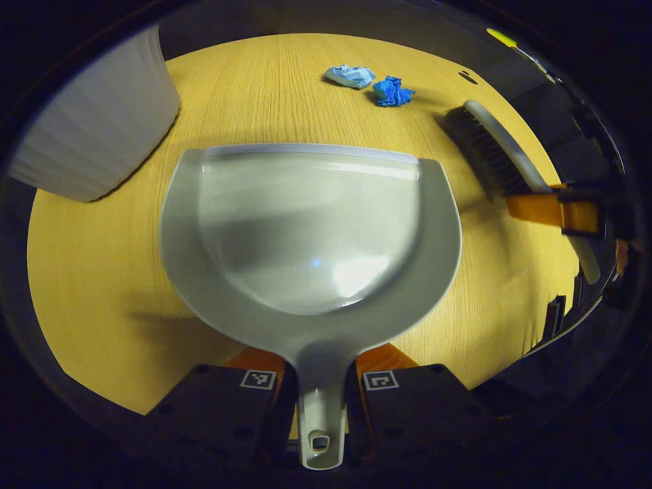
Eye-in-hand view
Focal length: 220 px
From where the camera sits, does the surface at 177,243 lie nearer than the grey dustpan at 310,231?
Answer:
Yes
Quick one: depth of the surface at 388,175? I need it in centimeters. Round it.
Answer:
Approximately 15 cm
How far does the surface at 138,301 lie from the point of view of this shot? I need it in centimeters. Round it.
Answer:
Approximately 11 cm
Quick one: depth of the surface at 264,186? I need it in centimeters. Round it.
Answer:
Approximately 14 cm
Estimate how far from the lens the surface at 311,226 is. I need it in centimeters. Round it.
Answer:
Approximately 14 cm
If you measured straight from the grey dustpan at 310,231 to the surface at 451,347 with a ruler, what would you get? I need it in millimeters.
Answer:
Approximately 173 mm
